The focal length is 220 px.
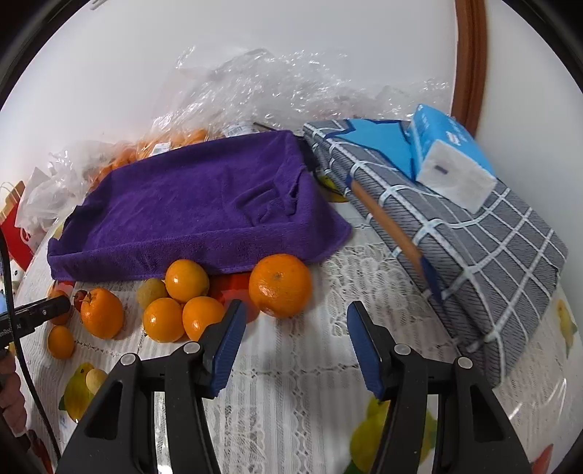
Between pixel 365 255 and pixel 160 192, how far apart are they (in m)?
0.273

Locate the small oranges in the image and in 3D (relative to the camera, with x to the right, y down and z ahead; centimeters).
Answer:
(164,320), at (-8.7, 4.8, 12.4)

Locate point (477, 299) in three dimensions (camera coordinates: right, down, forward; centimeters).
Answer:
(10.9, 3.1, 9.9)

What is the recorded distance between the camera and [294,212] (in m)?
0.204

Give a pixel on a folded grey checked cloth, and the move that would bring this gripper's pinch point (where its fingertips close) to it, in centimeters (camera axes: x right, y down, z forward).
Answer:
(474, 248), offset (15.1, -3.6, 1.8)

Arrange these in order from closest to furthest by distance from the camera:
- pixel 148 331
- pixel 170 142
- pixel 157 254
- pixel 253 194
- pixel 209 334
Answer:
pixel 209 334 → pixel 148 331 → pixel 157 254 → pixel 253 194 → pixel 170 142

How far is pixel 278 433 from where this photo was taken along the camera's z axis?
0.096 meters

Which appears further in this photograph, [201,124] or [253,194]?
[201,124]

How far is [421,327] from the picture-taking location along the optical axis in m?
0.134

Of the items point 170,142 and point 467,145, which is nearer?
point 467,145

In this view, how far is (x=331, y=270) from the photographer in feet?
0.564

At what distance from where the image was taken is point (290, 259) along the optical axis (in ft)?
0.472

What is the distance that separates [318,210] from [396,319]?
0.103 metres

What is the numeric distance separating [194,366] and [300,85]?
433 mm

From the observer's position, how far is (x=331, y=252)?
17.9 centimetres

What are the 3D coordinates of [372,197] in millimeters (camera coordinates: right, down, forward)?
(64, -42, 177)

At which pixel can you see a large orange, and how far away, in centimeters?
(281, 284), 13.4 centimeters

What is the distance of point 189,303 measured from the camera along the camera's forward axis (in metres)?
0.133

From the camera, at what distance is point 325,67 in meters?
0.320

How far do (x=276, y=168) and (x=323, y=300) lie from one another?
0.179m

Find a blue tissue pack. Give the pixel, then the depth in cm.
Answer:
[448,157], 16.5 cm
